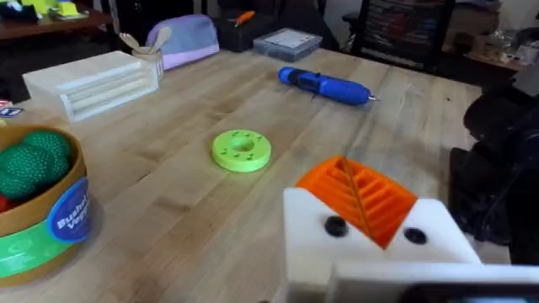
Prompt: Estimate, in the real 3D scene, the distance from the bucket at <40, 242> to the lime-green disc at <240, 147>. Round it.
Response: 28 cm

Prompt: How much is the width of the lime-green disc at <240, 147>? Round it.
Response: 9 cm

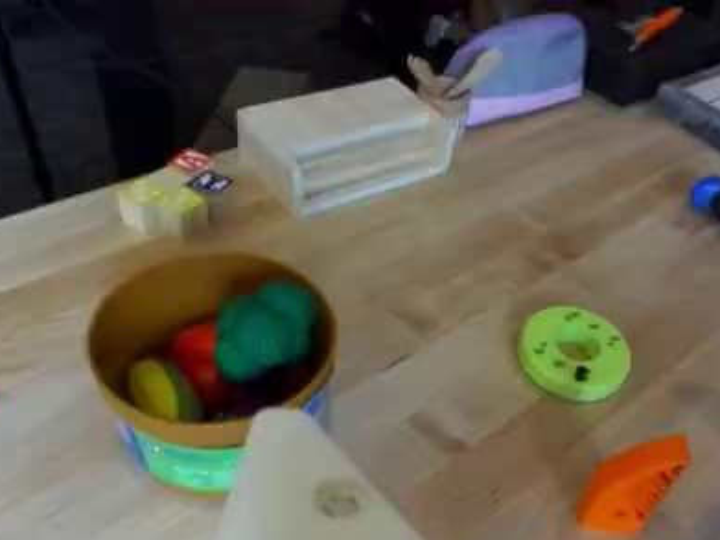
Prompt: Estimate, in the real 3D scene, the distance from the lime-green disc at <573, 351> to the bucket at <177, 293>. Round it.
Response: 30 cm

